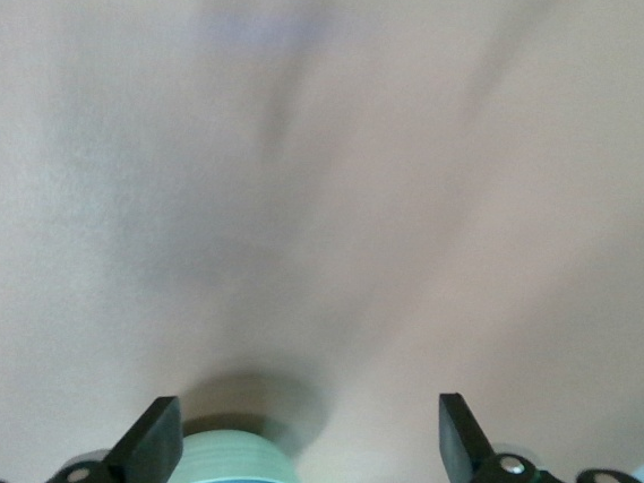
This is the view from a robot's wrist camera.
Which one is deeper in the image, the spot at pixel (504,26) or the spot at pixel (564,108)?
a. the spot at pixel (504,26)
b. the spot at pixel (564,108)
b.
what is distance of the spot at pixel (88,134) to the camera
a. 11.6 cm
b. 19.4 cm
b.
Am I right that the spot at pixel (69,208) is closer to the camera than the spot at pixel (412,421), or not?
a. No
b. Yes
b.
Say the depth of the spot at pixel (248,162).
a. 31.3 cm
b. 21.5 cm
b.
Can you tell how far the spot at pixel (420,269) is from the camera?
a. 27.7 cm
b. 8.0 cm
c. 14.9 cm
a.
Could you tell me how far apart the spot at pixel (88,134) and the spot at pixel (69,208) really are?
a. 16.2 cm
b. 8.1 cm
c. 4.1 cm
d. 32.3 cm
c.
